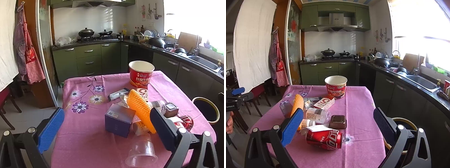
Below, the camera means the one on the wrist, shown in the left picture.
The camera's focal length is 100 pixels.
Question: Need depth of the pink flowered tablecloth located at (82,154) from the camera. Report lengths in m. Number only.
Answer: 0.226

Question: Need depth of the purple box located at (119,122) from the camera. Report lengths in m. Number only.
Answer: 0.256

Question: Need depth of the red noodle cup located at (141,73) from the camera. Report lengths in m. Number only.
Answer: 0.462

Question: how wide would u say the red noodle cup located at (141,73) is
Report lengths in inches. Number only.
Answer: 4.5

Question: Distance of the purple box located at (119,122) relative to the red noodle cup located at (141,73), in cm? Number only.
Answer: 28.2

